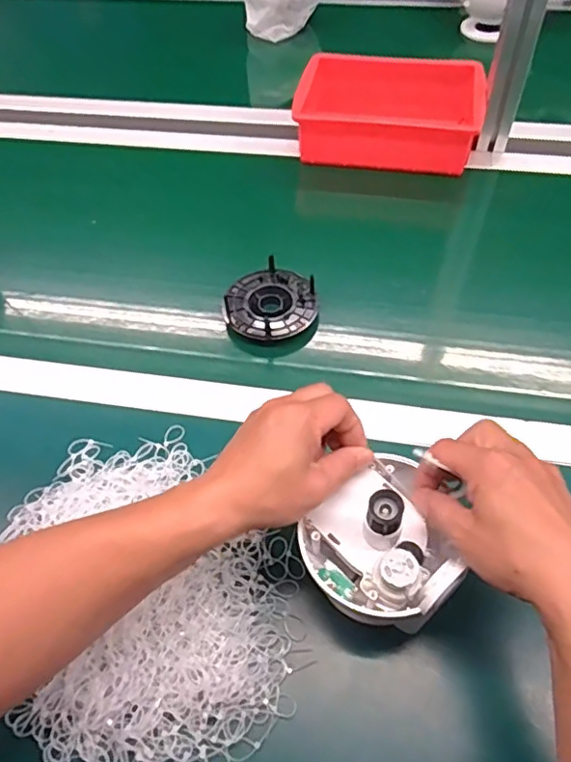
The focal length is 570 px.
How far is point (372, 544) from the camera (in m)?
0.365
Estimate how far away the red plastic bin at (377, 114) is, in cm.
79.1
